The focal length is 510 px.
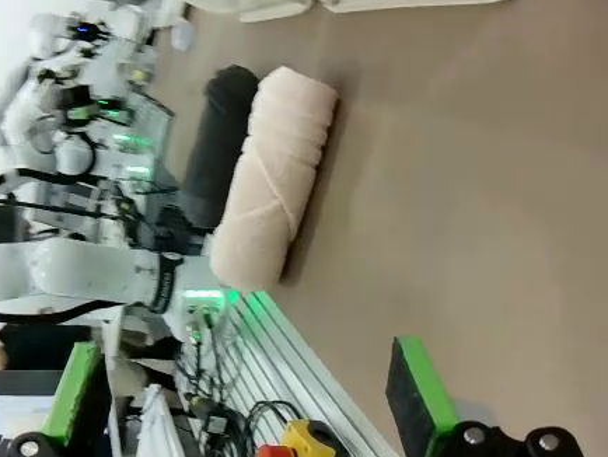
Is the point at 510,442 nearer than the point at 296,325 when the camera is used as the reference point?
Yes

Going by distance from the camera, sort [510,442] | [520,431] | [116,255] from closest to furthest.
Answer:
[510,442] < [520,431] < [116,255]

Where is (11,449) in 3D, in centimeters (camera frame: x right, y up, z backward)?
(-5.7, -4.4, -8.2)

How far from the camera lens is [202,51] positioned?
994mm

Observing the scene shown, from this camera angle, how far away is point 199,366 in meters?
1.03

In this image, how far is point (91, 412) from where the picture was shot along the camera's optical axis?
0.361ft

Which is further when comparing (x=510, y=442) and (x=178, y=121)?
(x=178, y=121)

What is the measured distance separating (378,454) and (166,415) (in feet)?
2.53

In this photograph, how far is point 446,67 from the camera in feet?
1.18

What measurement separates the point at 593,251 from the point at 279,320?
25.05 inches

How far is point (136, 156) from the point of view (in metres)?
2.10

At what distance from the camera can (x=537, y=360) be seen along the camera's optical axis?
0.26 m

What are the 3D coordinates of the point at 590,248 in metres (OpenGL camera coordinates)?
(0.153, -0.011, -0.242)

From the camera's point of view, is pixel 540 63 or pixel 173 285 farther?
pixel 173 285

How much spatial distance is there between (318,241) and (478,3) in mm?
260

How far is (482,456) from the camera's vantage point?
94 millimetres

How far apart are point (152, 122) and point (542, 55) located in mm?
2196

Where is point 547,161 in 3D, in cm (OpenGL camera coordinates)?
(14.3, 3.8, -27.3)

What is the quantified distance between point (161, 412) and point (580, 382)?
3.794 feet

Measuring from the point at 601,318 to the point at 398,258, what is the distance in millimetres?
174

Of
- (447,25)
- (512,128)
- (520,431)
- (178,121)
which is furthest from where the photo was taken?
(178,121)

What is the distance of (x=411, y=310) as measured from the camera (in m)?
0.36

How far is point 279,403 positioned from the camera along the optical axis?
0.78 m
